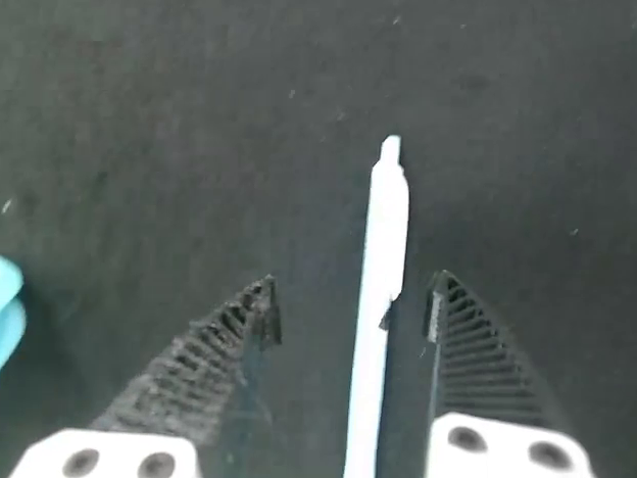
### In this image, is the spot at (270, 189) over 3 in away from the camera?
yes

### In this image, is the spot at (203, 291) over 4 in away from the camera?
yes

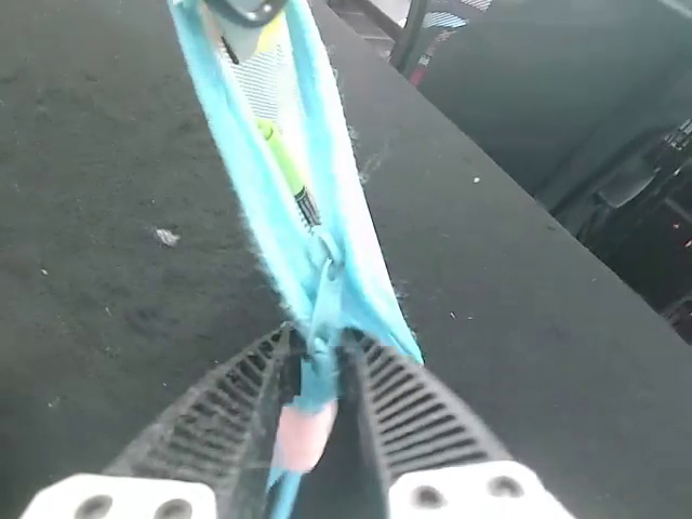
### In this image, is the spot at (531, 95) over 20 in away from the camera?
yes

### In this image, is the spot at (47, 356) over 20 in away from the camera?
no

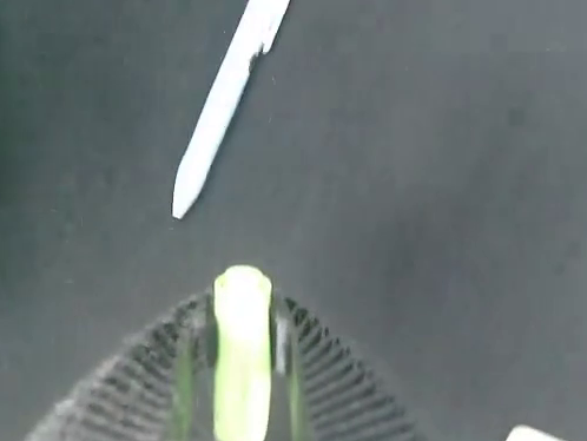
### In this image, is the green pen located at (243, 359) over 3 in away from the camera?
yes

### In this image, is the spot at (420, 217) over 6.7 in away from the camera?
yes

